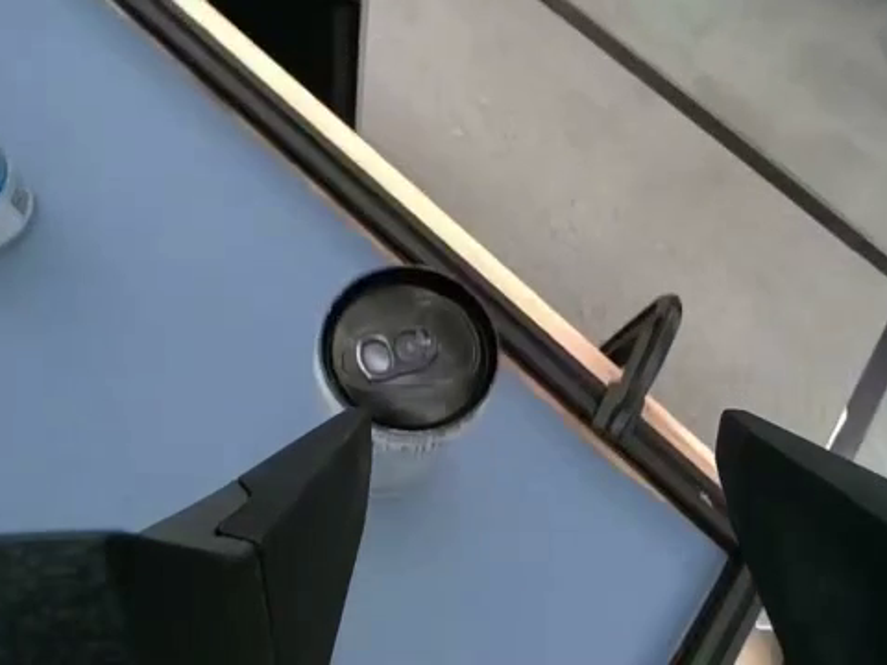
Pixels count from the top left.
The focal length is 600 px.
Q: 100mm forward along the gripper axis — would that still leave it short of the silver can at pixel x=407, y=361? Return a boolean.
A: false
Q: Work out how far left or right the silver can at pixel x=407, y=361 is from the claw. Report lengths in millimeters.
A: left 38mm
